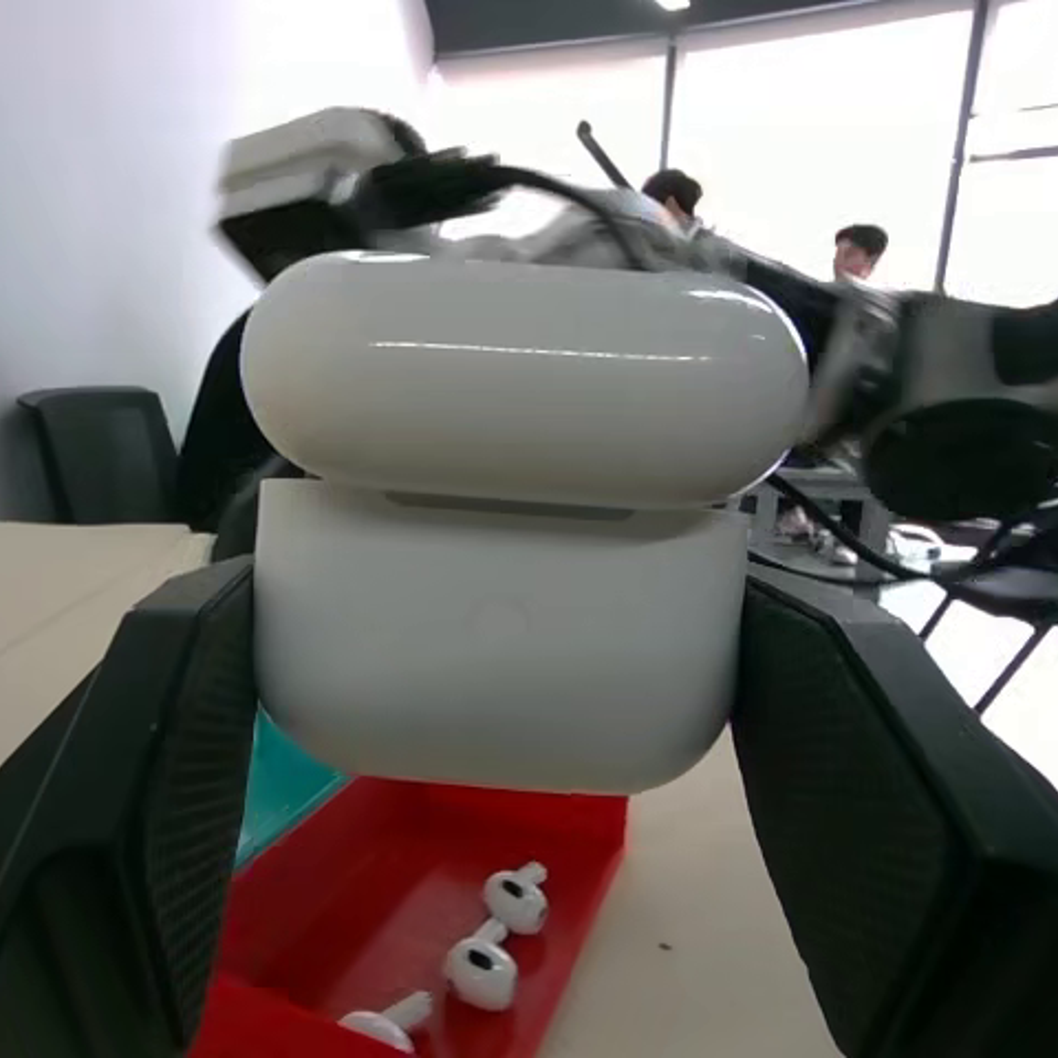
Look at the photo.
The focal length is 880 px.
Q1. Checking: how far is the earbud at (481, 970) from my camera right now, in centimeters? Reply in plain English.
A1. Looks like 22.7 cm.

Q2. Grasp planning: width of the earbud at (481, 970), in centimeters? Reply in plain English.
A2. Something like 1.8 cm.

